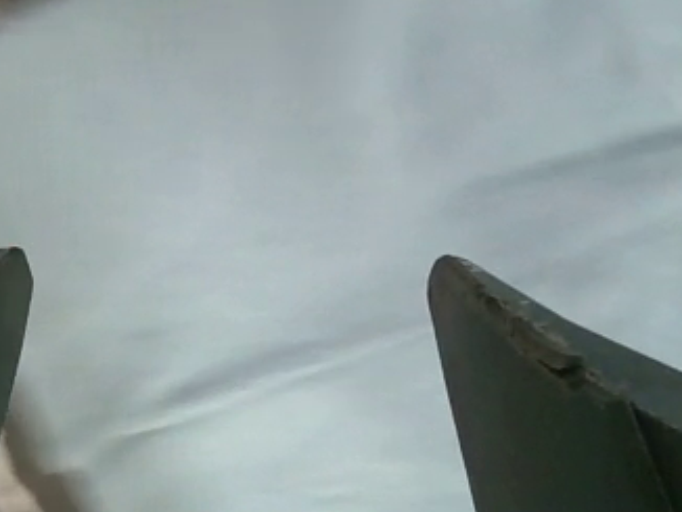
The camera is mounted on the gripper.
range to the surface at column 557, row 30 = 22.4 centimeters.
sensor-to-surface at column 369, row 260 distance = 25.6 centimeters.
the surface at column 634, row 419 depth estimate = 8.3 centimeters.
